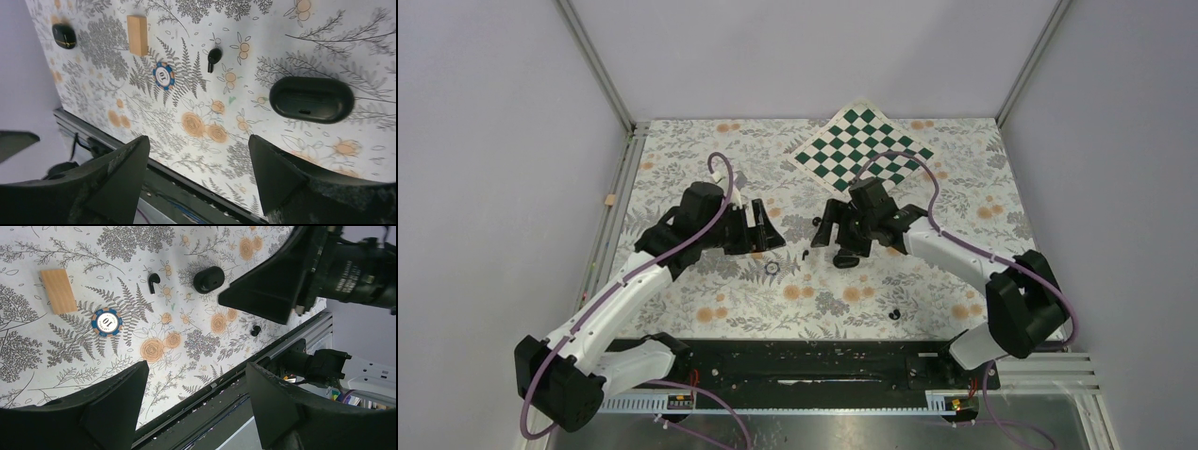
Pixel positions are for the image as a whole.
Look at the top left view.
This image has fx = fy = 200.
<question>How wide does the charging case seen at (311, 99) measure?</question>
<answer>about 3.8 centimetres</answer>
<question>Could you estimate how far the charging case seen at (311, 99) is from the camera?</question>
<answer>about 16.6 centimetres</answer>
